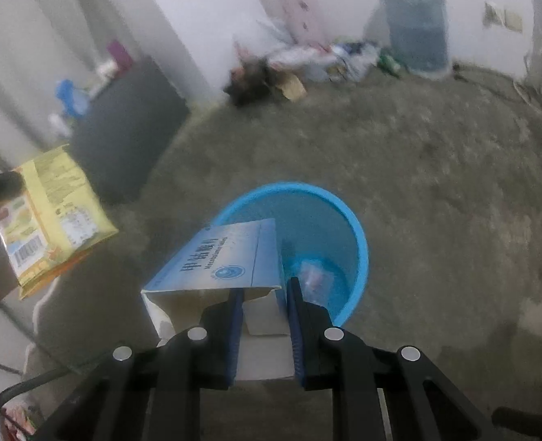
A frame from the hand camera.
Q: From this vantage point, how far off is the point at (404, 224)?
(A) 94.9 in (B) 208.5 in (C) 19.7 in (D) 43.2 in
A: (C)
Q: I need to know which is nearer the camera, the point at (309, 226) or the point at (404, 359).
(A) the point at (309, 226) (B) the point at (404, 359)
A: (B)
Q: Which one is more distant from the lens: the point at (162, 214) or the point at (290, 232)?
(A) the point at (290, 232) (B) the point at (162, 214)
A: (B)
